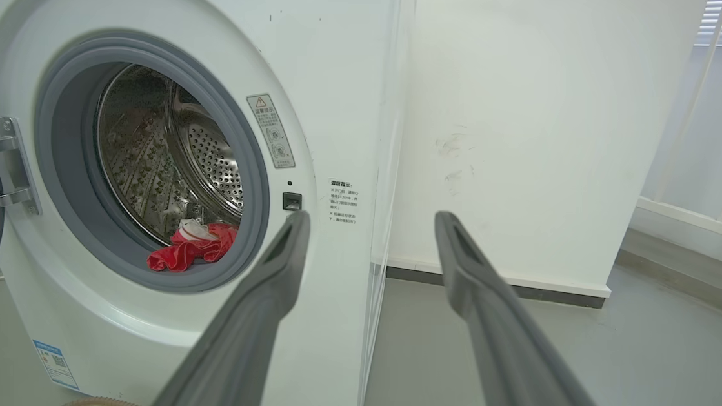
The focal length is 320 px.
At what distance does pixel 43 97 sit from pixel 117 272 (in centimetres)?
25.4

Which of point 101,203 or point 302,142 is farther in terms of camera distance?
point 101,203

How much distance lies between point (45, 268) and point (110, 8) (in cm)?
40.6

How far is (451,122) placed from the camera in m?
0.882

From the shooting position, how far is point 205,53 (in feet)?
1.100

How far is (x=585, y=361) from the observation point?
2.556 ft

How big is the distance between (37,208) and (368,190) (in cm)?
50.2

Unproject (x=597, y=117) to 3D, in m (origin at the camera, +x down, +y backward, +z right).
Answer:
(-0.222, -0.805, 0.615)

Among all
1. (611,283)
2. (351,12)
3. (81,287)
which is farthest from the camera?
(611,283)

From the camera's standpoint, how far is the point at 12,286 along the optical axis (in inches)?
20.33

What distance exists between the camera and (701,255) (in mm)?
1197

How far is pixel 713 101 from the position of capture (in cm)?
107.7

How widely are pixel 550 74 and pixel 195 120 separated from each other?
0.901 meters

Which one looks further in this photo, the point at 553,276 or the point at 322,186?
the point at 553,276

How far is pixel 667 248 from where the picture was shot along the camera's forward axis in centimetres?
125.2

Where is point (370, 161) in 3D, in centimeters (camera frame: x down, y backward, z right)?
(-4.2, -32.5, 0.9)

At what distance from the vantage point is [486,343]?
7.2 cm

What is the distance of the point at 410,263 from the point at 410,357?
32.8 cm

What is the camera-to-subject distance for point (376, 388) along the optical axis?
0.698 metres

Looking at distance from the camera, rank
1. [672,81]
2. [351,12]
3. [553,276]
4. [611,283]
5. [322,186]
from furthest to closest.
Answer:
[611,283], [553,276], [672,81], [322,186], [351,12]

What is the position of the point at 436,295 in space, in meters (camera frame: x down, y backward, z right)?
(0.292, -1.005, 0.238)

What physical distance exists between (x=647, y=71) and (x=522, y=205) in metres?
0.441

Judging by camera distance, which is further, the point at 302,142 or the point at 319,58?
the point at 302,142
